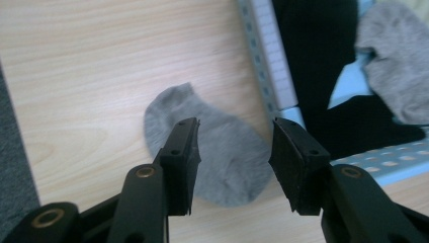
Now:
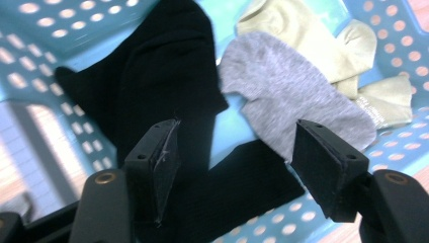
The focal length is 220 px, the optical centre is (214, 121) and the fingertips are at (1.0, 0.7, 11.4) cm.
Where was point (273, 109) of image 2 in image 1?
[396, 70]
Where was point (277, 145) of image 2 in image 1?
[391, 102]
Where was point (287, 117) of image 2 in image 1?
[406, 81]
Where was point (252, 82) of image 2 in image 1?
[388, 42]
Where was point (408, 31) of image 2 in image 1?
out of view
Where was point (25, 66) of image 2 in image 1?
out of view
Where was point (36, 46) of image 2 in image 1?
out of view
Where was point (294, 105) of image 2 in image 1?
[414, 72]
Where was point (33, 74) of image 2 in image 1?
out of view
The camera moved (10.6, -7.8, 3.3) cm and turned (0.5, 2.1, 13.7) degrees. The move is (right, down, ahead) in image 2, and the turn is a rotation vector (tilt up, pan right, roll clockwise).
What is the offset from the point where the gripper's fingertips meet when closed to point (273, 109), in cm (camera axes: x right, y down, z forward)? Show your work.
Same point in image 1: (396, 70)
Lens distortion: small
Corrected for the turn = (396, 70) rotated by (-0.5, -2.1, -13.7) degrees = (366, 34)
Disparity in x = 366 - 273 = 93 px
Pixels from centre = 366 - 214 = 152 px
Depth = (focal length * move right - pixels from centre * move ahead) / disparity = (220 * 10.6 - 152 * 3.3) / 93 = (2332 - 501.6) / 93 = 1830.4 / 93 = 19.7 cm
Right of the camera = (x - centre x) * depth / focal length = (273 - 214) * 19.7 / 220 = 5.3 cm
Down from the camera = (y - centre y) * depth / focal length = (109 - 121) * 19.7 / 220 = -1.1 cm
From the fingertips = (right, down, depth) - fingertips = (5.3, -1.1, 19.7) - (1.0, 0.7, 11.4) = (4.3, -1.8, 8.3) cm
Is that point where the fingertips would close? no
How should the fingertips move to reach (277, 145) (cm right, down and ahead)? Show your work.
Same point in image 1: (391, 102)
Lens distortion: small
Corrected for the turn = (391, 102) rotated by (-0.5, -2.1, -13.7) degrees = (369, 65)
Disparity in x = 369 - 277 = 92 px
Pixels from centre = 369 - 214 = 155 px
Depth = (focal length * move right - pixels from centre * move ahead) / disparity = (220 * 10.6 - 155 * 3.3) / 92 = (2332 - 511.5) / 92 = 1820.5 / 92 = 19.8 cm
Right of the camera = (x - centre x) * depth / focal length = (277 - 214) * 19.8 / 220 = 5.7 cm
Down from the camera = (y - centre y) * depth / focal length = (145 - 121) * 19.8 / 220 = 2.2 cm
From the fingertips = (right, down, depth) - fingertips = (5.7, 2.2, 19.8) - (1.0, 0.7, 11.4) = (4.7, 1.5, 8.4) cm
Is that point where the fingertips would close? no
